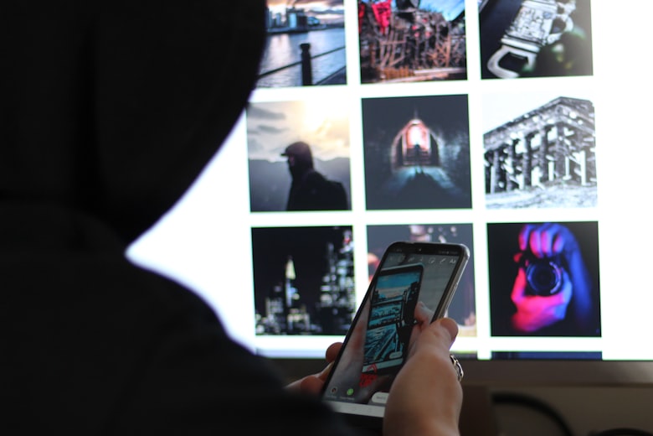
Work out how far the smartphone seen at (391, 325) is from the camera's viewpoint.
85.5 centimeters from the camera.
